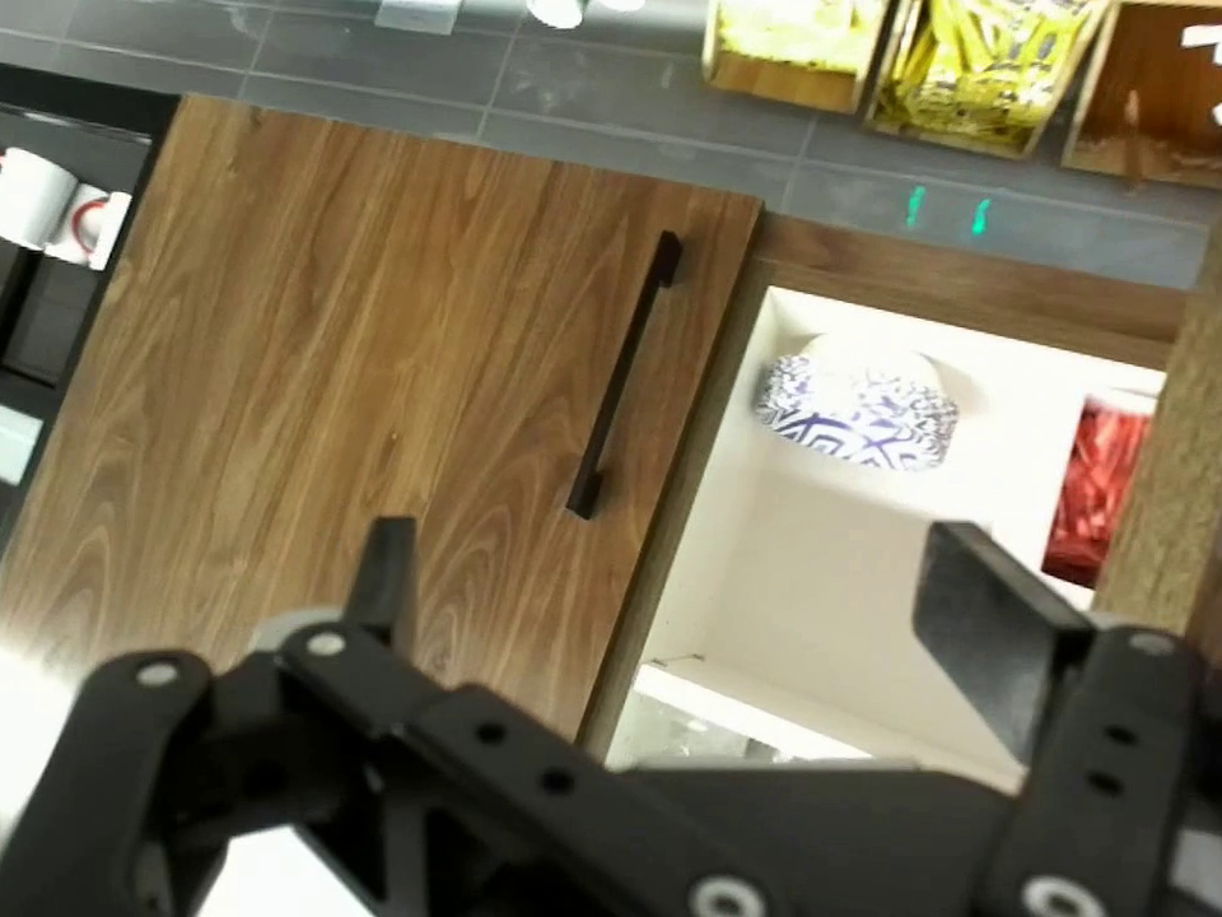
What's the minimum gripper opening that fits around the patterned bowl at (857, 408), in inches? About 3.5 inches, judging by the image.
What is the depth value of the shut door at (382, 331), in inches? The camera is 31.3 inches from the shut door at (382, 331).
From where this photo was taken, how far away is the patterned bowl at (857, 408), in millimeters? About 675 millimeters from the camera.
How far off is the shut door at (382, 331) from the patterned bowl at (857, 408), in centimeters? Best guess: 38.3 centimeters.
